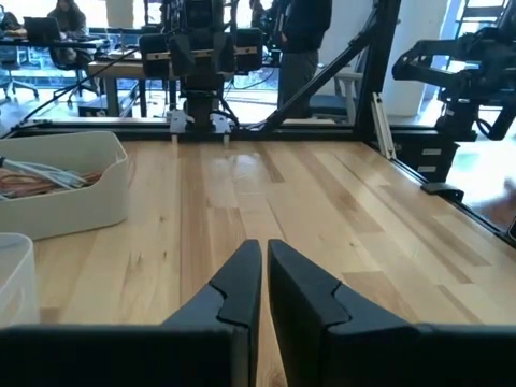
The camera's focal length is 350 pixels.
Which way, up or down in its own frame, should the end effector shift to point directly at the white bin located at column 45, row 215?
down
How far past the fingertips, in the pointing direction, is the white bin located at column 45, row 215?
about 25.2 centimeters
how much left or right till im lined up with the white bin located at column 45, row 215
left 21.6 centimeters
